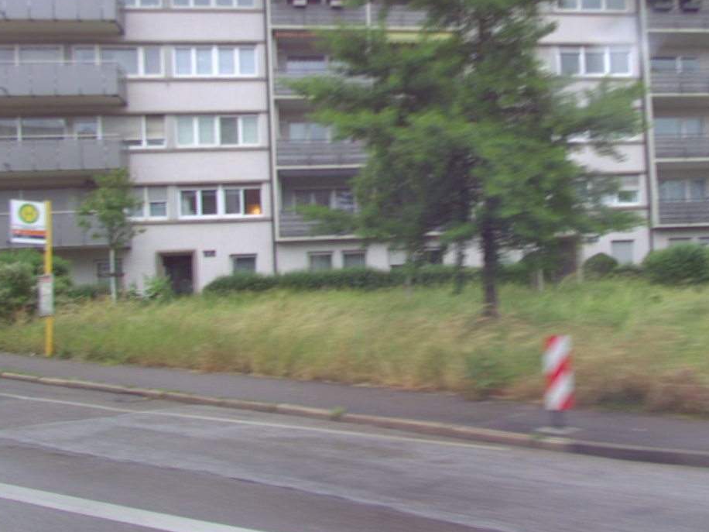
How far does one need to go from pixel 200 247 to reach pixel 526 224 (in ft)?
66.3

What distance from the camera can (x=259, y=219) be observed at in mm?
32050

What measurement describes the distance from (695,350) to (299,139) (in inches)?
997

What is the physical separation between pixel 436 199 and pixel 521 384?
205 inches

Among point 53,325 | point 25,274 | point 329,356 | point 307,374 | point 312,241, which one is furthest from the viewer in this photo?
point 312,241

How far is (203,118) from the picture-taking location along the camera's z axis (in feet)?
108

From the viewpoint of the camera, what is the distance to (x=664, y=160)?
3323cm

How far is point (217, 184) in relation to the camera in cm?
3221

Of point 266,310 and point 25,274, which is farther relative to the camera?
point 25,274

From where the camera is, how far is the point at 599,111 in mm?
13799

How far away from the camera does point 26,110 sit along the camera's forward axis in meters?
32.5

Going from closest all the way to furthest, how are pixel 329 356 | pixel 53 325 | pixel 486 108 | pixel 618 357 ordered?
pixel 618 357 < pixel 329 356 < pixel 486 108 < pixel 53 325

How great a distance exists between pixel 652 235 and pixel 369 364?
24.5 m

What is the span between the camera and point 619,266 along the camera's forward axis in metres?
30.9

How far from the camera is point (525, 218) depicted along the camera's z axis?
43.1 ft

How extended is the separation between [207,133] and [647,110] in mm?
22350

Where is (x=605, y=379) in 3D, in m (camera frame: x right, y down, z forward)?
(2.95, 1.29, 8.77)

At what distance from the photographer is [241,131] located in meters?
32.4

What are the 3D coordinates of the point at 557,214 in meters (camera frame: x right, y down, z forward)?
(3.64, -0.89, 13.49)

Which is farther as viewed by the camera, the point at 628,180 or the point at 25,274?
the point at 25,274

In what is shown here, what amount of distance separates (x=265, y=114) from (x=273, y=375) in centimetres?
2296

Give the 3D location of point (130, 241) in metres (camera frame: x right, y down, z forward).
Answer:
(-8.77, -0.94, 31.86)
